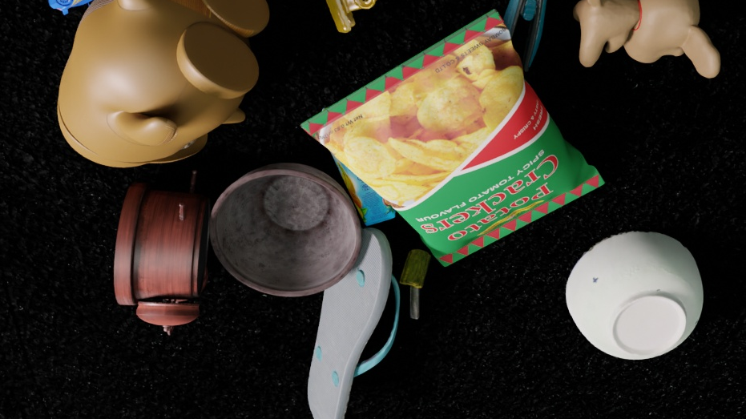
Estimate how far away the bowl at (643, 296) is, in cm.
80.9
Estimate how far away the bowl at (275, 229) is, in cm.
73.8
